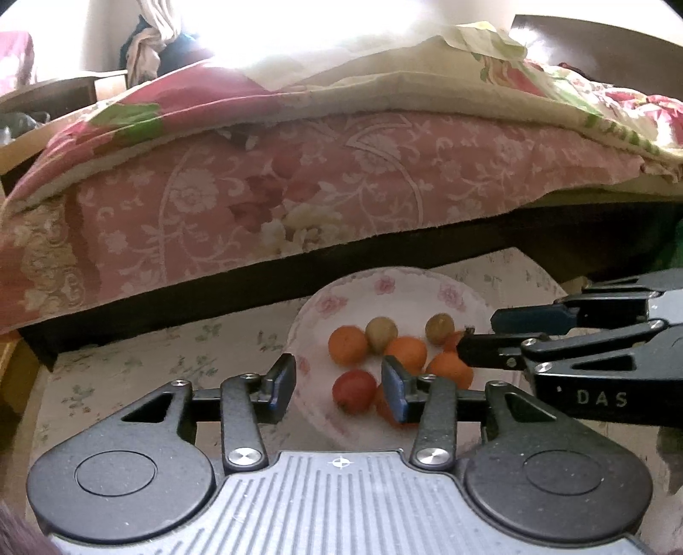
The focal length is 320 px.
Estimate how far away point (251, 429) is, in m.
0.073
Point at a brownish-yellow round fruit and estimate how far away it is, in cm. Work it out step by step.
Pixel: (380, 330)
Edges: (369, 345), (391, 319)
Size in pixels = √((391 − 369)² + (345 − 319)²) = 34 px
Physical size ≈ 2.7 cm
Depth = focal length × physical size / size in pixels = 320 × 2.7 / 34 = 25.4 cm
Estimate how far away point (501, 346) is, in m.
0.145
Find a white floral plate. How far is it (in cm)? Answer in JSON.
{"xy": [409, 295], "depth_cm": 29.3}
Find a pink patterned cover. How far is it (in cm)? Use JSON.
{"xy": [207, 203], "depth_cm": 24.5}
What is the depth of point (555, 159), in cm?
31.4
